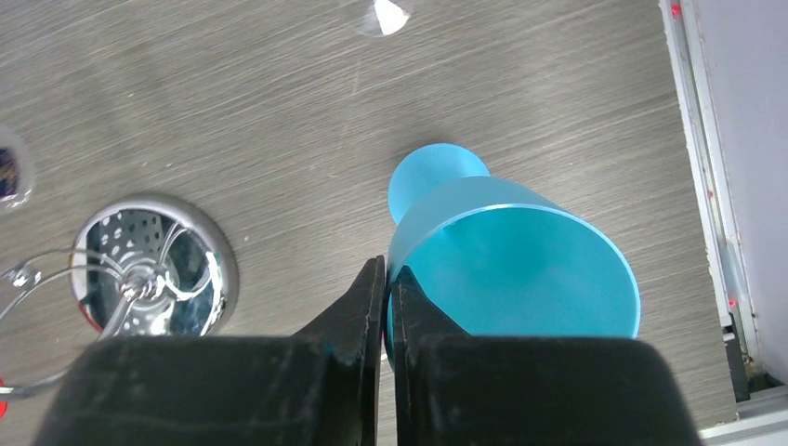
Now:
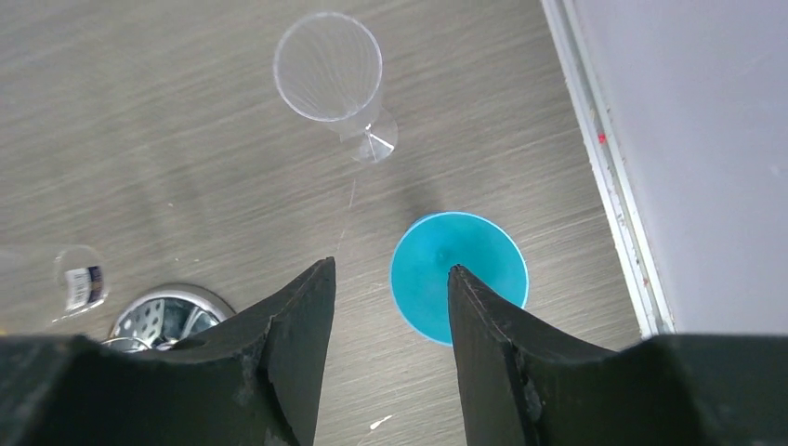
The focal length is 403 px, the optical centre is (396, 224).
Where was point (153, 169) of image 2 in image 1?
[105, 49]
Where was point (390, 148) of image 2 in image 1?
[404, 17]
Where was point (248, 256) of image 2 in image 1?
[230, 159]
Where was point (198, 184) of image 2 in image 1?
[163, 68]
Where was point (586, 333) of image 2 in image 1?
[639, 252]
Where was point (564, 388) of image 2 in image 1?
on the gripper
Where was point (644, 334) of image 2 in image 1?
[710, 253]
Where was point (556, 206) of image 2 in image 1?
[615, 93]
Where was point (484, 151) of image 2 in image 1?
[526, 20]
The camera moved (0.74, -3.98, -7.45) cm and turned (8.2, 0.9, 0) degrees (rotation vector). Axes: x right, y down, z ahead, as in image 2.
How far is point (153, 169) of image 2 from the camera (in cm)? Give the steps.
Match in image 1: (105, 49)
Lens distortion: small
With the camera's turn undone = (105, 49) rotated by (-8.2, -0.9, 0) degrees = (110, 112)
Disparity in y = 112 − 169 = -57 px
Pixels from centre = 112 − 224 = -112 px
Depth = (focal length × move down − pixels from centre × move ahead) / disparity = (403 × (-3.98) − (-112) × (-7.45)) / (-57) = (-1603.94 − 834.4) / (-57) = -2438.34 / (-57) = 42.8 cm
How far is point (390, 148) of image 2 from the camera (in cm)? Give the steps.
Match in image 1: (404, 17)
Lens distortion: small
With the camera's turn undone = (404, 17) rotated by (-8.2, -0.9, 0) degrees = (397, 85)
Disparity in y = 85 − 148 = -63 px
Pixels from centre = 85 − 224 = -139 px
Depth = (focal length × move down − pixels from centre × move ahead) / disparity = (403 × (-3.98) − (-139) × (-7.45)) / (-63) = (-1603.94 − 1035.55) / (-63) = -2639.49 / (-63) = 41.9 cm
